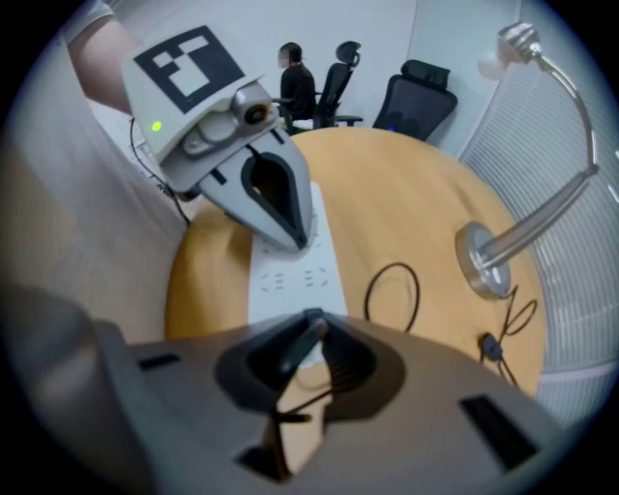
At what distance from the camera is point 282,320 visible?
3.63 inches

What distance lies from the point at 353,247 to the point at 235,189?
156 millimetres

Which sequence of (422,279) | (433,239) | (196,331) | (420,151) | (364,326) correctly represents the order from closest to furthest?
(364,326)
(196,331)
(422,279)
(433,239)
(420,151)

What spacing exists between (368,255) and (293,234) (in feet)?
0.362

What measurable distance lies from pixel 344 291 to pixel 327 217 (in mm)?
112

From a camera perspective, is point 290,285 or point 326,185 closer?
point 290,285

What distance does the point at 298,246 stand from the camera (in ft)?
0.465

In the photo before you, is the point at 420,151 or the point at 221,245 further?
the point at 420,151

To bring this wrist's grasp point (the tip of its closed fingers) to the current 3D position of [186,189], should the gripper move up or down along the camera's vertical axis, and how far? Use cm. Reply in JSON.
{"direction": "up", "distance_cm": 9.1}

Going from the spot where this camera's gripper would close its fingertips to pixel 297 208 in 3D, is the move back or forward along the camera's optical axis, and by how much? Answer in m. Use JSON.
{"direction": "forward", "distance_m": 0.026}

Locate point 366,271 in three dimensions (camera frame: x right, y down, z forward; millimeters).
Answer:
(68, 36, 179)

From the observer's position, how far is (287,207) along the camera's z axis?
5.37 inches

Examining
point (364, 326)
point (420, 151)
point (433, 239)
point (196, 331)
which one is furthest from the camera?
point (420, 151)

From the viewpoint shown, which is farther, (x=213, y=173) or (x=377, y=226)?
(x=377, y=226)

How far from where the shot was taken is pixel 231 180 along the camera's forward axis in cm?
9.5

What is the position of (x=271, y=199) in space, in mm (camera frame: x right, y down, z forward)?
(-47, -48, 154)

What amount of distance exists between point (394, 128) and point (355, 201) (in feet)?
3.559

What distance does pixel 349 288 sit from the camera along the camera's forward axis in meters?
0.168

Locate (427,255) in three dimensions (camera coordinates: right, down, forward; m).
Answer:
(0.181, 0.020, 0.194)

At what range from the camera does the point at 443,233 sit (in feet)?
0.712

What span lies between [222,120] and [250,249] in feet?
0.499

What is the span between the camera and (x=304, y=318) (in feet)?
0.331

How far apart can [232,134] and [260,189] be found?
3.00 inches

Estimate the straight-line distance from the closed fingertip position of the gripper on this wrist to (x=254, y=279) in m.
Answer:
0.074

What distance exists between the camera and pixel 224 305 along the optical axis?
15.3cm

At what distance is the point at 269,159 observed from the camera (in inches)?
4.28

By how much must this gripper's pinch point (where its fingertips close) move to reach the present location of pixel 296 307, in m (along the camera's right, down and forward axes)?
(-0.010, 0.011, 0.029)
